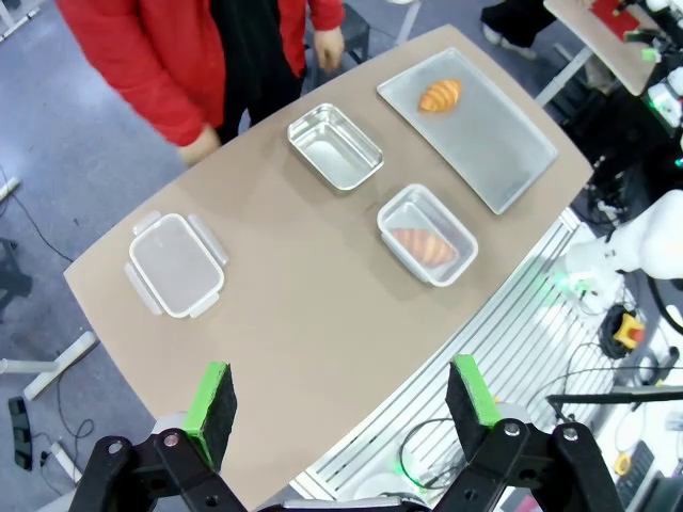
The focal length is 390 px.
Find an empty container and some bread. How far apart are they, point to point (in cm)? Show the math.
Empty container: at (336, 146), depth ~ 79.6 cm
Bread: at (439, 95), depth ~ 83.0 cm
Difference across the image ~ 28.0 cm
Depth difference = 83.0 - 79.6 = 3.4 cm
Total distance = sqrt(difference across the image**2 + depth difference**2) = sqrt(28.0**2 + 3.4**2) = 28.2 cm
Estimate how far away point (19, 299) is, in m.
1.387
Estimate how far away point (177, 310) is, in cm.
66.5
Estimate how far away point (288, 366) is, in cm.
67.3
